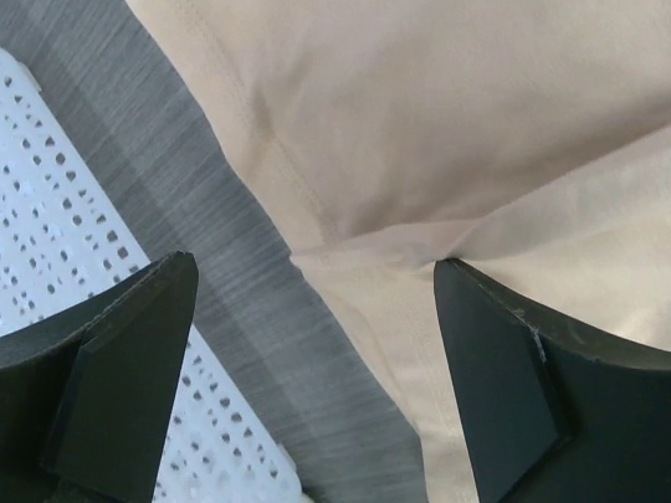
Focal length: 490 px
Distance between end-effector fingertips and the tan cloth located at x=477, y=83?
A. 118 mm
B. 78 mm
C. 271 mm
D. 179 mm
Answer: B.
